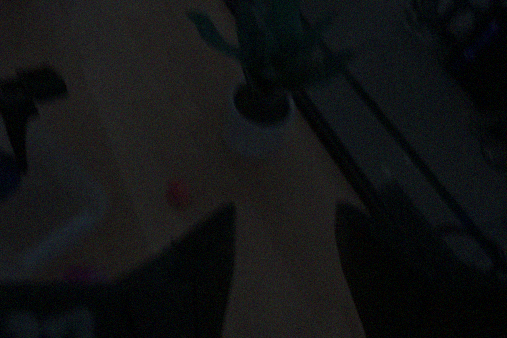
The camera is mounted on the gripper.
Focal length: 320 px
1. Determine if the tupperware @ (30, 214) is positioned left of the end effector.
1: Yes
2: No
1
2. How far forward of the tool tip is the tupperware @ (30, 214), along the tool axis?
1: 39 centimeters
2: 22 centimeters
2
